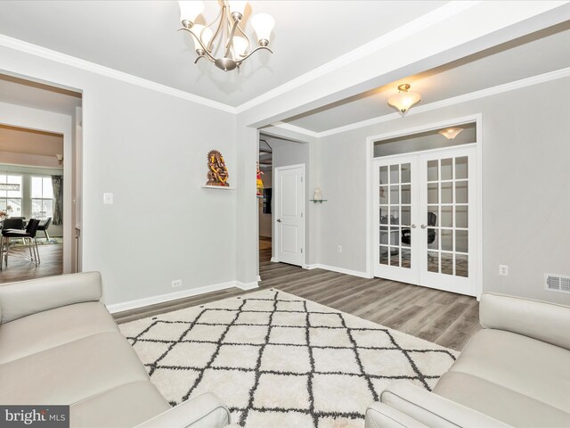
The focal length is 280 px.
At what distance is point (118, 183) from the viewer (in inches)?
119

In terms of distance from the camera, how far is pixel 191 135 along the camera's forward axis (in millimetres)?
3559

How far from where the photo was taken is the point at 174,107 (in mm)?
3414

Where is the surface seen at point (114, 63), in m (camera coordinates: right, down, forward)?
(-1.71, -1.51, 2.80)

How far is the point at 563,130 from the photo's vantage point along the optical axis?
290cm

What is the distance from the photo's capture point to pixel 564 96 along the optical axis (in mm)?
2896

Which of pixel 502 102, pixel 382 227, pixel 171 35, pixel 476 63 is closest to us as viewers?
pixel 171 35

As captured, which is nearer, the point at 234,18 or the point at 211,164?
the point at 234,18

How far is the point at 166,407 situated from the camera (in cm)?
103

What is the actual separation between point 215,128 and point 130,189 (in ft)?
4.49

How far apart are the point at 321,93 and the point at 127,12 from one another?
1735 mm

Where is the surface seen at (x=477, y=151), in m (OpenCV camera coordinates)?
(2.40, -0.78, 3.47)

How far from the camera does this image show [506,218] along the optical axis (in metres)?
3.27

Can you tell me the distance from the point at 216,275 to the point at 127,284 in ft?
3.62

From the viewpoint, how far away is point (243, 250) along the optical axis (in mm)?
3924

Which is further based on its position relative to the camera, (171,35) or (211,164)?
(211,164)

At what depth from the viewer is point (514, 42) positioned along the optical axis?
2.41 metres

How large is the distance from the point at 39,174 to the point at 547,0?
12863 millimetres

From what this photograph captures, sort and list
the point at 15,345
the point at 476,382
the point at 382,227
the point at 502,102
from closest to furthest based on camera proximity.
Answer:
the point at 476,382, the point at 15,345, the point at 502,102, the point at 382,227

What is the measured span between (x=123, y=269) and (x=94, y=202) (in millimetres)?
771

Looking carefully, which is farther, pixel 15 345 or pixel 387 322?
pixel 387 322

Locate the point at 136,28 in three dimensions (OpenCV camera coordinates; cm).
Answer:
(-120, -149, 225)

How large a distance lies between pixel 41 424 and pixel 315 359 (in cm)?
163
